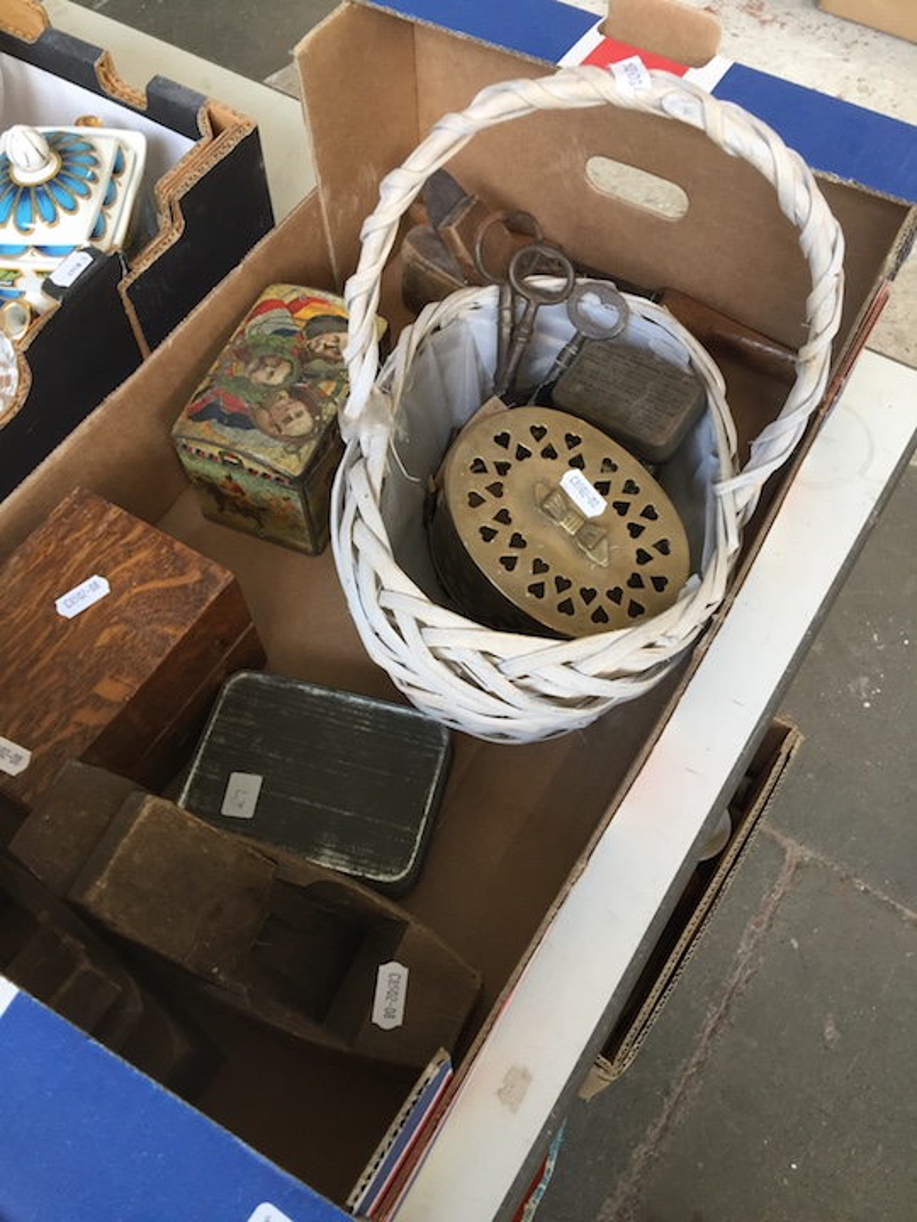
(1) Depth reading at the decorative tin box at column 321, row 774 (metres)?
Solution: 0.80 m
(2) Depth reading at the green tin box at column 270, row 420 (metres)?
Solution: 0.82 m
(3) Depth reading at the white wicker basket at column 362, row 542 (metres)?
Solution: 0.71 m
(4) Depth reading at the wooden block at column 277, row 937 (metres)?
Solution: 0.73 m
